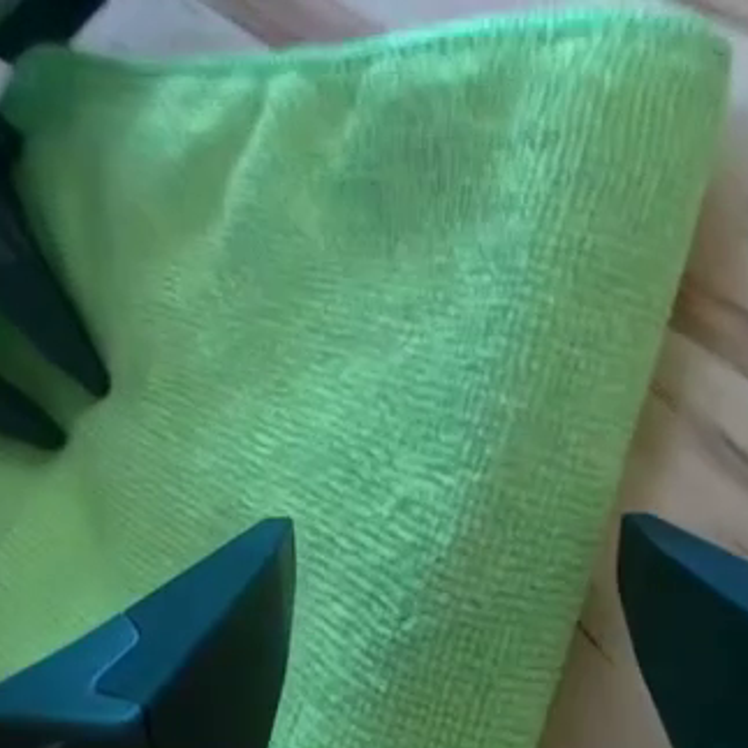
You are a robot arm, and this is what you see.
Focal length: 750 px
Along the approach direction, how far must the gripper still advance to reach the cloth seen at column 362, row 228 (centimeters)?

Looks like 5.4 cm.

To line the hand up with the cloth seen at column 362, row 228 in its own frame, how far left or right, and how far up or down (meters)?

Move the gripper 0.015 m left and 0.039 m up.

